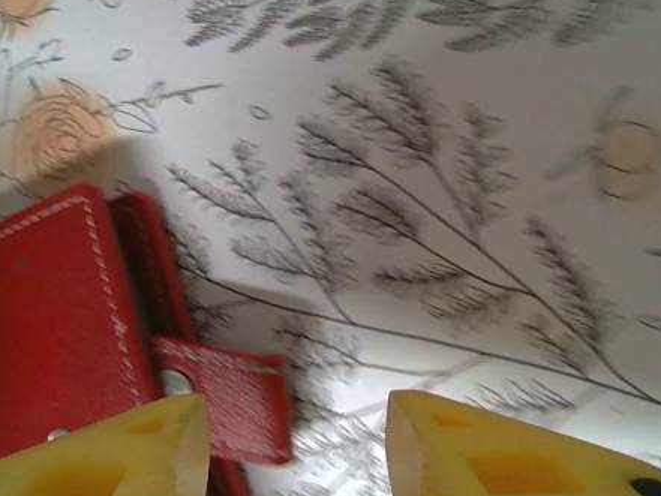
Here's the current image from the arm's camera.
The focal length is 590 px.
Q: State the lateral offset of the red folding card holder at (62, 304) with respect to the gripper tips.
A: left 5 cm
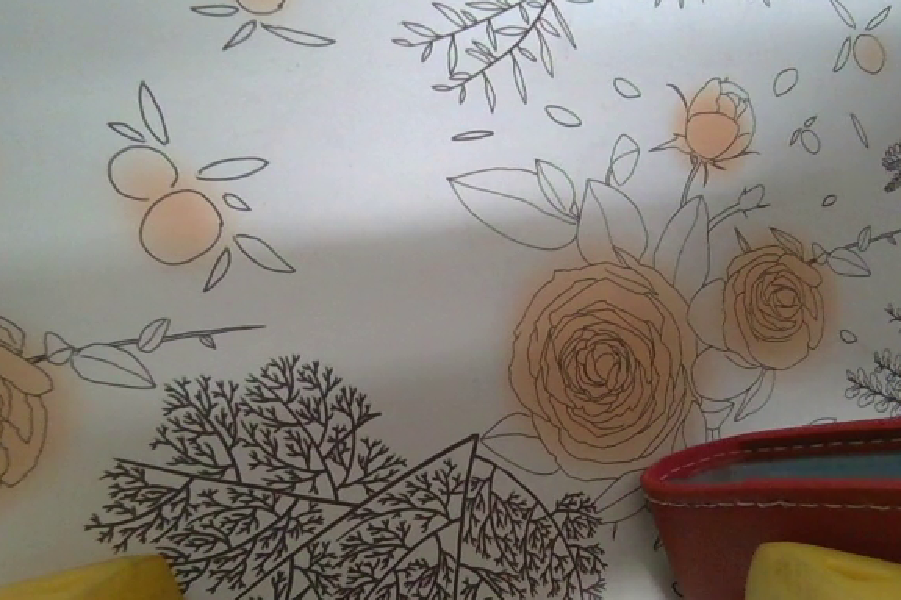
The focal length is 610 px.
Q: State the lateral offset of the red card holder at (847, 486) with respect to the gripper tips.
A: right 5 cm
